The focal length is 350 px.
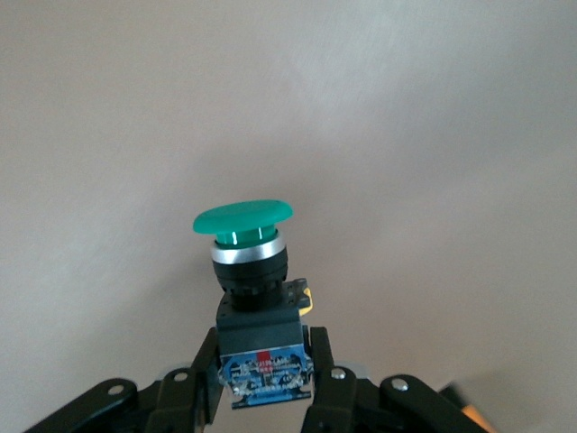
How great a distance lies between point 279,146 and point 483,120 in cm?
16.5

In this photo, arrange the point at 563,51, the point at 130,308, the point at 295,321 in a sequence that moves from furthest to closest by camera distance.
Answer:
the point at 130,308
the point at 563,51
the point at 295,321

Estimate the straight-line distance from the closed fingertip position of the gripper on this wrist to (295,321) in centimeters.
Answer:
3.6

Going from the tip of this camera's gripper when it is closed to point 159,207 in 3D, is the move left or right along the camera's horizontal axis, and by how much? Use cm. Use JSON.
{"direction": "left", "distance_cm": 10.4}

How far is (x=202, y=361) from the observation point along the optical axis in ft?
0.421

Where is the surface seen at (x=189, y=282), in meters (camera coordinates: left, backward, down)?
(0.093, -0.323, 0.060)

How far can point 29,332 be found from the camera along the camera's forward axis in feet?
1.121

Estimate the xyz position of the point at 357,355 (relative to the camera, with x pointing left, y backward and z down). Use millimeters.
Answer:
(-65, -338, 134)

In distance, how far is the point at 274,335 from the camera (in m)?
0.136

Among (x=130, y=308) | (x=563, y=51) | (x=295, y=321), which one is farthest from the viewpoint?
(x=130, y=308)

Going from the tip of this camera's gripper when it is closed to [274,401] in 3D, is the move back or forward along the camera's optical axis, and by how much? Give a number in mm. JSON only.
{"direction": "back", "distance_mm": 23}

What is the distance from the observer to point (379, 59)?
0.879ft

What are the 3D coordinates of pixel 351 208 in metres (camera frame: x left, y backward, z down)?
(-0.052, -0.300, -0.008)

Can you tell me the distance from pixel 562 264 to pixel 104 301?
1.386 ft

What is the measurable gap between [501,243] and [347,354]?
0.174m

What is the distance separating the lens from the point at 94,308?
333 mm

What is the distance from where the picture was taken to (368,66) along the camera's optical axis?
270 millimetres

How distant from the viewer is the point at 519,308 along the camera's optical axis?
0.320 meters

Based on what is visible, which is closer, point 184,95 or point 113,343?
point 184,95

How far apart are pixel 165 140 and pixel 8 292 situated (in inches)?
8.60

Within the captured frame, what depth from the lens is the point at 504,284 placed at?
315mm

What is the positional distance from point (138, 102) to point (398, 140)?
21.3 centimetres

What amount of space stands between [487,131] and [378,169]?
0.092m

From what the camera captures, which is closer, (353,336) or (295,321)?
(295,321)

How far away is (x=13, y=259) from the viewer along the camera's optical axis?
321 mm

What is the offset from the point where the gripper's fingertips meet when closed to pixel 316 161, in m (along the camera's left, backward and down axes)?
(-0.033, -0.126, -0.107)
